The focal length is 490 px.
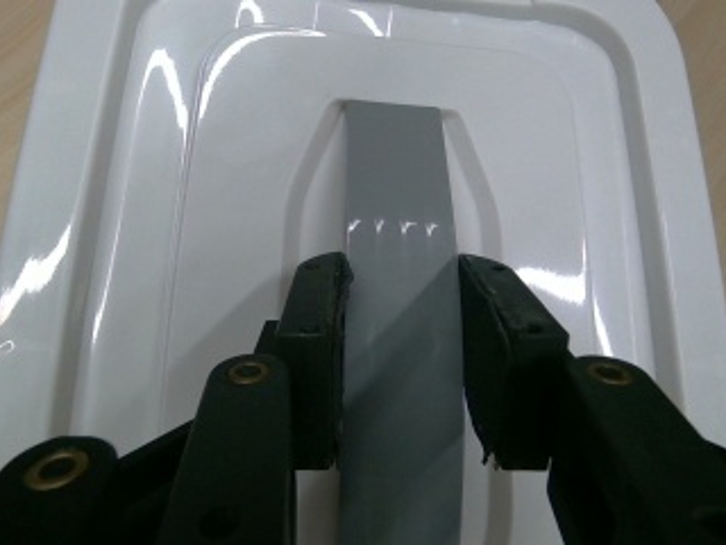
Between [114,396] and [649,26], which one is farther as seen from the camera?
[649,26]

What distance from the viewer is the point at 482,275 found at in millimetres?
90

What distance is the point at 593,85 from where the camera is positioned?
0.434ft

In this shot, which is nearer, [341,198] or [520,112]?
[341,198]

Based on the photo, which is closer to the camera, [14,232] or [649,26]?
[14,232]

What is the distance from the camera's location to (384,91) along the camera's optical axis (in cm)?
11.6

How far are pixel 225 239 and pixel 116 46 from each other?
4.7 centimetres

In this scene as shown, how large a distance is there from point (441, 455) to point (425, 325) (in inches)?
0.96

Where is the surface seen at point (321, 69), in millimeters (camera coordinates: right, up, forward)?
(-10, 49, 117)

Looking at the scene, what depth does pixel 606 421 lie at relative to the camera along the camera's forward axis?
5.8 cm

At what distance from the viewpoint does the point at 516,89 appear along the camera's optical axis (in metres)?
0.127

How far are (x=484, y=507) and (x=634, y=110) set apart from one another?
0.341 ft

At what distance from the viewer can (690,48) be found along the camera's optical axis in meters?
0.315

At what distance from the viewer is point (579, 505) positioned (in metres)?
0.064

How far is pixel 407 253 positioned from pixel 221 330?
0.040 meters

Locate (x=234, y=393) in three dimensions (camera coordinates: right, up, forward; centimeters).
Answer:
(-1.7, -1.6, 6.3)

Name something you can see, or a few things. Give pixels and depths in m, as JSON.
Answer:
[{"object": "snap-on lid", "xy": [162, 228], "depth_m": 0.101}, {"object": "flat grey handle", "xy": [395, 171], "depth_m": 0.100}]

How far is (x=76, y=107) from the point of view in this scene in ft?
0.325
